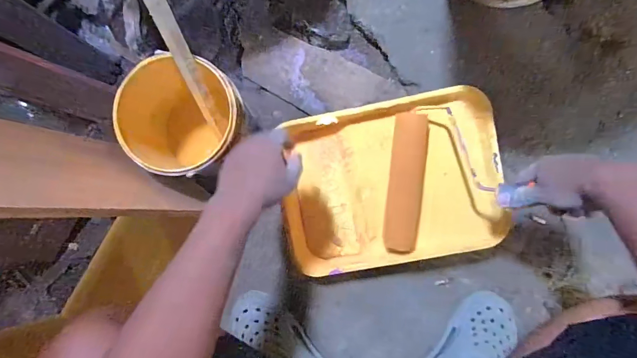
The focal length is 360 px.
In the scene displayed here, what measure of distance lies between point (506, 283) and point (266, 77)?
640 mm

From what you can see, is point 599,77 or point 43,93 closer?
point 43,93

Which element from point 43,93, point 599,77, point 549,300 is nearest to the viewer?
point 43,93

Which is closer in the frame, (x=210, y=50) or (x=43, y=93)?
(x=43, y=93)

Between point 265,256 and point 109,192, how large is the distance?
12.01 inches

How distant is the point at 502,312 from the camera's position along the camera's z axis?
67.0cm

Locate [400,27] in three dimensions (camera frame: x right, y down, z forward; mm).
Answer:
(153, -282, 664)

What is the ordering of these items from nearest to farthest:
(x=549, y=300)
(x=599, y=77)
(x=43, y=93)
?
(x=43, y=93) < (x=599, y=77) < (x=549, y=300)

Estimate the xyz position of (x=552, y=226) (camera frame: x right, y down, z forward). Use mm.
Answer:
(475, 96, 724)

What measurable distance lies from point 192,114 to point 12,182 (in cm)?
35.0

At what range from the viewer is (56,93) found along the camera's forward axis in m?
0.574

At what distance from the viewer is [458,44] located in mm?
667

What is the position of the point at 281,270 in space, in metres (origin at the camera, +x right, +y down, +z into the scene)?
(-0.073, 0.183, 0.711)

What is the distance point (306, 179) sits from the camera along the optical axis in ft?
2.309

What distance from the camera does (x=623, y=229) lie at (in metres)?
0.352

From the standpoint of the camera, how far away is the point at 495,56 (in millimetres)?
655

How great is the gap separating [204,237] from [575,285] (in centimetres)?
71.9

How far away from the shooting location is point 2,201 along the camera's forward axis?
45.9 cm

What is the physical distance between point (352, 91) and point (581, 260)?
1.850 ft

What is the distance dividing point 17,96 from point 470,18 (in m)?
0.752

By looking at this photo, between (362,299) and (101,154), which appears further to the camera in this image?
(362,299)

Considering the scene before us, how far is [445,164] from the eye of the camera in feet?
2.139

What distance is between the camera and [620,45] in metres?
0.609
